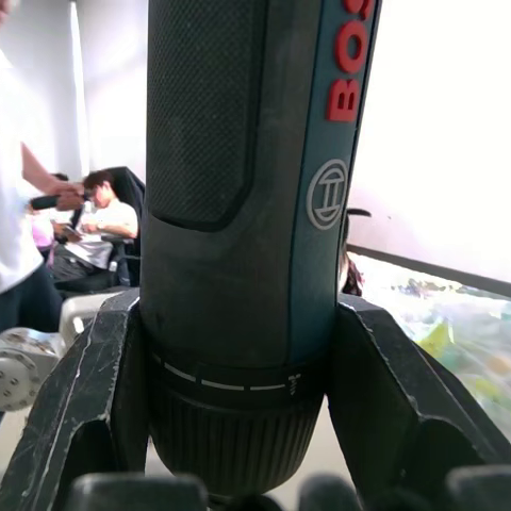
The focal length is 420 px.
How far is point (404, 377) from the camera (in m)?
0.062
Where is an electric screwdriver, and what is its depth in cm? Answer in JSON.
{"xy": [257, 89], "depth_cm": 5.9}
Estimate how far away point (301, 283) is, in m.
0.069
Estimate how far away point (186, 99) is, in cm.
6.2
